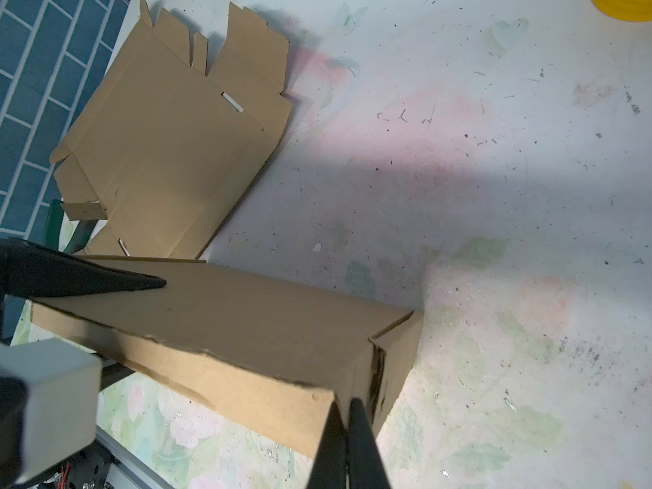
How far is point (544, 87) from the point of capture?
25.8 centimetres

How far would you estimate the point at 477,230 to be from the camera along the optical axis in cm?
25.5

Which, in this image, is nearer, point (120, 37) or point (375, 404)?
point (375, 404)

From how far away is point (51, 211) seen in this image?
0.544 m

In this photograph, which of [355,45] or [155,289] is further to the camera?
[355,45]

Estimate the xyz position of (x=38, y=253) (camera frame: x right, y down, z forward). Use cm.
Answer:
(-13.7, 0.4, 14.1)

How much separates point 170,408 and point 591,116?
0.547m

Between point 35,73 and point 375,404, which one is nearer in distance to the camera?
point 375,404

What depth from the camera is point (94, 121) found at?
1.880 feet

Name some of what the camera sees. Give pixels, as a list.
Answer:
- box [242, 330]

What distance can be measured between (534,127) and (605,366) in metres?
0.203

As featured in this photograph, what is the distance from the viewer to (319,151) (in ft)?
1.142

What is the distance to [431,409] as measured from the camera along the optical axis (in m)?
0.239

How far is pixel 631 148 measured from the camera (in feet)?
0.721

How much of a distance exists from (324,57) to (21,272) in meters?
0.368

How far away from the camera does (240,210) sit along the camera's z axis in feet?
1.245

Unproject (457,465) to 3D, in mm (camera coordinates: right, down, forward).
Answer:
(113, 178, 222)

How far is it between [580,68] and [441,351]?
0.280 metres
